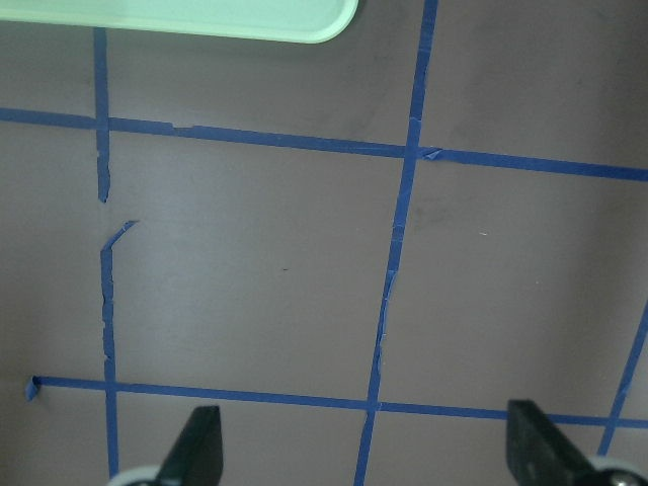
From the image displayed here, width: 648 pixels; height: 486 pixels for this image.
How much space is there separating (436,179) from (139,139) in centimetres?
23.9

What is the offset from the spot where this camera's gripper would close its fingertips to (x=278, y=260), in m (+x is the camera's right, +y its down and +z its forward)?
(-0.052, -0.044, 0.239)

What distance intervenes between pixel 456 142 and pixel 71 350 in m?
0.379

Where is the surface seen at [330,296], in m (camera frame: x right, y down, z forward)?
(0.004, 0.045, 0.410)

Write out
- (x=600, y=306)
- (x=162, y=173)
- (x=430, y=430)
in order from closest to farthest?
(x=162, y=173), (x=600, y=306), (x=430, y=430)

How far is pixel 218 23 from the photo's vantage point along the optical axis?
34.3 cm

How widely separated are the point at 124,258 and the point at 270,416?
19.8cm

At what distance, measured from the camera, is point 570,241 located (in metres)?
0.400

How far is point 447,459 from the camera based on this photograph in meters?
0.464

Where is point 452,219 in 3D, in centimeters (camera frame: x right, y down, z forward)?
(10.6, -2.1, 39.2)

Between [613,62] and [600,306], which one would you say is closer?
[613,62]

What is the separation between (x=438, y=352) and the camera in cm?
42.9

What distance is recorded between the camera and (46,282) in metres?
0.401

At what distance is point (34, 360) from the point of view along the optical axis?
0.423 metres

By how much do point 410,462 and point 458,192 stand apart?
0.889ft

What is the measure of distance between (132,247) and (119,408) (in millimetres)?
161

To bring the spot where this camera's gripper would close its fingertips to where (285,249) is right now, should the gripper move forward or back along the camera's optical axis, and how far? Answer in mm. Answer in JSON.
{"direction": "forward", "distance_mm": 237}

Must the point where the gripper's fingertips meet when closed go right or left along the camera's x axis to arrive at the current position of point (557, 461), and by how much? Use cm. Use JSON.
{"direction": "right", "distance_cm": 4.4}

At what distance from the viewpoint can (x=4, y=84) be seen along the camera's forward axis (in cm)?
35.4

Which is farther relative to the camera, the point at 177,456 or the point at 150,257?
the point at 150,257

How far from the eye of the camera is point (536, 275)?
16.07 inches

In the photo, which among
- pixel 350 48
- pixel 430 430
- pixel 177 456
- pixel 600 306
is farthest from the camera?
pixel 430 430

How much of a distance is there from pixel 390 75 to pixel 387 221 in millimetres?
114

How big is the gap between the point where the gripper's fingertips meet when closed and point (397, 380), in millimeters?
289

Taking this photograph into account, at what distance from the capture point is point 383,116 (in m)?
0.367

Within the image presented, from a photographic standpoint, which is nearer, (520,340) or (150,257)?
(150,257)

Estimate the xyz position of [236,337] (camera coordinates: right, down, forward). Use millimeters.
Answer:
(-80, 83, 420)
